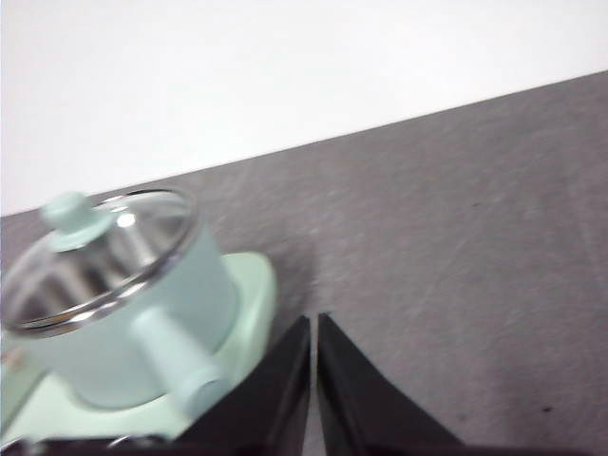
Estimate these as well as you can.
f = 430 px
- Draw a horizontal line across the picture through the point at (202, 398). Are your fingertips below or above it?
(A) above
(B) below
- (A) above
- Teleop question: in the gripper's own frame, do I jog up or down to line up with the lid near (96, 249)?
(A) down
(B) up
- (A) down
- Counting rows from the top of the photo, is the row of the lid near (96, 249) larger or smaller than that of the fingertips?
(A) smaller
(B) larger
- (A) smaller
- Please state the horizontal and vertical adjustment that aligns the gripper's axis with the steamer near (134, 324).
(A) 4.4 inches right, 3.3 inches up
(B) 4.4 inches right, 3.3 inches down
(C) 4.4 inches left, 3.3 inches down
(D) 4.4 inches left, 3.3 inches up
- (C) 4.4 inches left, 3.3 inches down
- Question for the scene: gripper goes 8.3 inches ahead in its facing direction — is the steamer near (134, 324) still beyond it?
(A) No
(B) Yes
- (A) No
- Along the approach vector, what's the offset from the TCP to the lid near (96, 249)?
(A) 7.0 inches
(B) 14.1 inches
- (A) 7.0 inches
